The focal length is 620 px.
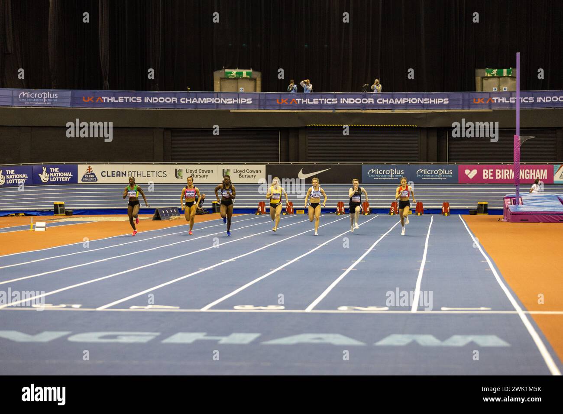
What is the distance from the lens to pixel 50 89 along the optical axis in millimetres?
39281

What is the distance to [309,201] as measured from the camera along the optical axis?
2362cm

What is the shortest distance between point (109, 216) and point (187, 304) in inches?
1069

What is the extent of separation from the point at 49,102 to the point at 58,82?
581cm

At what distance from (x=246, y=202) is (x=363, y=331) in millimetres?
30968

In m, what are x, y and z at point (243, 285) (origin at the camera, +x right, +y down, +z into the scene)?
(-0.66, 1.36, 10.68)

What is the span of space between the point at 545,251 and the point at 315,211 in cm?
858

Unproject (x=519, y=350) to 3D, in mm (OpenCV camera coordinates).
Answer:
(2425, 1465, 6297)

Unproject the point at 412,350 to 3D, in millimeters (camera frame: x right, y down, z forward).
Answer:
(1343, 1472, 6324)

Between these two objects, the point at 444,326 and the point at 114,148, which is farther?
the point at 114,148

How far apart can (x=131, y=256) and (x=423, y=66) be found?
3457 centimetres

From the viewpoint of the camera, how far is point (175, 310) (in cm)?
849

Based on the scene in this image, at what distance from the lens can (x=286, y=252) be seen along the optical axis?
52.5 feet

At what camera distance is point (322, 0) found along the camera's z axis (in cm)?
4534

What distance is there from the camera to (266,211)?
37406 millimetres

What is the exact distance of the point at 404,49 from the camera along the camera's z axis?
45.5m

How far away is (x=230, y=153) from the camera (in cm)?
4169

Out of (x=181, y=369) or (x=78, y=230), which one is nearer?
(x=181, y=369)

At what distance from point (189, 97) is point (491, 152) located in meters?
20.3

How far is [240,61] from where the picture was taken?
150 feet
